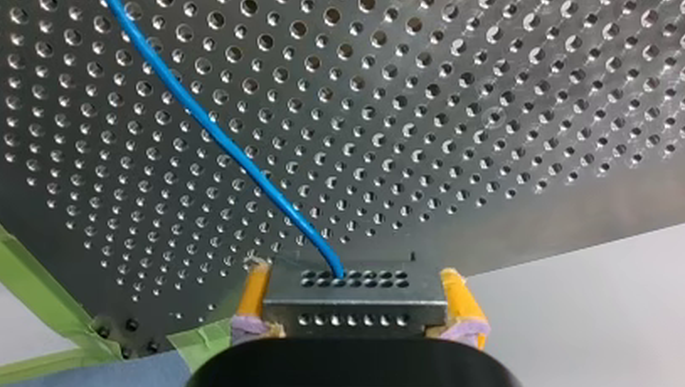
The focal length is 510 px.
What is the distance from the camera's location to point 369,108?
312 millimetres

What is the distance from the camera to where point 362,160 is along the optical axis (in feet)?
1.085

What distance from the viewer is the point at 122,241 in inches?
14.81

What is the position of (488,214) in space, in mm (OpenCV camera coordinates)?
(103, 15, 354)

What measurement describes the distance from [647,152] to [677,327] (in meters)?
0.199

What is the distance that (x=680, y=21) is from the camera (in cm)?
27.5

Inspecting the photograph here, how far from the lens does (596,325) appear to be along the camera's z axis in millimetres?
426

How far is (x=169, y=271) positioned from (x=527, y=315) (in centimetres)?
29.4

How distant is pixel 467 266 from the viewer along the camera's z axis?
15.04 inches

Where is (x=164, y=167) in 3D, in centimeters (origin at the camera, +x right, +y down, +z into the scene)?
(-11.8, -1.7, 33.8)

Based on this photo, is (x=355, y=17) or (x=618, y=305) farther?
(x=618, y=305)

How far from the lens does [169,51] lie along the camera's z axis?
292 millimetres

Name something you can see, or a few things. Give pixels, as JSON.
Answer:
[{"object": "connector", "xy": [352, 300]}]

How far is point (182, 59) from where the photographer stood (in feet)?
0.970

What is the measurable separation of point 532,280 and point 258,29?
0.902ft

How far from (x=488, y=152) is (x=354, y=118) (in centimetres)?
9.0

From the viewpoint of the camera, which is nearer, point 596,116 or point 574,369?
point 596,116

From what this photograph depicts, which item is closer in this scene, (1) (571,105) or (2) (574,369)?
(1) (571,105)
